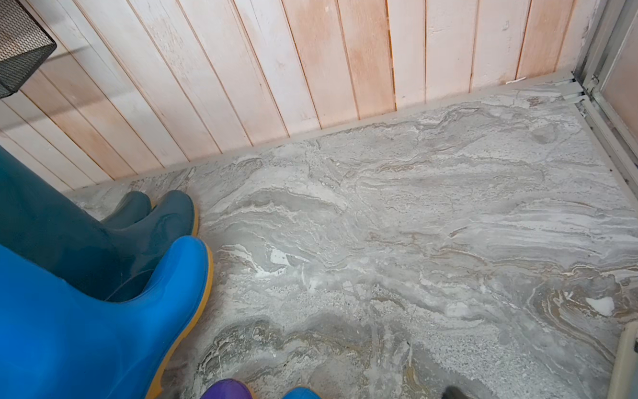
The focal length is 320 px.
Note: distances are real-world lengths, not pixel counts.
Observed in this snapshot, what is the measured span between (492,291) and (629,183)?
205 mm

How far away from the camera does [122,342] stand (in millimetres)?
314

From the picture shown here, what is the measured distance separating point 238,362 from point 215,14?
44.5cm

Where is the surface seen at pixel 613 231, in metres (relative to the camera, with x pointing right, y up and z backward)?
(0.313, -0.033, -0.347)

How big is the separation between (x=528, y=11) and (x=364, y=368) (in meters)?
0.487

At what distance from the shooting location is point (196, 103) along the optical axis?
57.4 centimetres

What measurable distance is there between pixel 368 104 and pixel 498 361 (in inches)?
16.03

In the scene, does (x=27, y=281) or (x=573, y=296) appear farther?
(x=573, y=296)

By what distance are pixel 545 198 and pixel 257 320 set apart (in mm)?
380

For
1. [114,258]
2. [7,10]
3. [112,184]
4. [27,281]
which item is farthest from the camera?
[112,184]

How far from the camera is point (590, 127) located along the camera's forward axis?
439 mm

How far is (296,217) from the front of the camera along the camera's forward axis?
0.484 metres

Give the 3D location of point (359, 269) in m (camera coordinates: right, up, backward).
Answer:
(0.051, -0.085, -0.406)

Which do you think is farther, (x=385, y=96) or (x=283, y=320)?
(x=385, y=96)

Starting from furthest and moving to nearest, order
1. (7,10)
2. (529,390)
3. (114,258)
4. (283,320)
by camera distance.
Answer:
(7,10), (114,258), (283,320), (529,390)

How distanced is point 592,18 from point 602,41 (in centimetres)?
3.3

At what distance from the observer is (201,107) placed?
1.904 ft

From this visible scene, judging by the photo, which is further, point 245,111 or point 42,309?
point 245,111

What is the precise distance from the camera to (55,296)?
26.5 centimetres

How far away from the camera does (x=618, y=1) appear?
42.4cm

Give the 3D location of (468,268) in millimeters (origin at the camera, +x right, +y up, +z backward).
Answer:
(171, -75, -369)

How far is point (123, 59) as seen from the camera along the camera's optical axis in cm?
52.2

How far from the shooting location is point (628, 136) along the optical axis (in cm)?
44.2
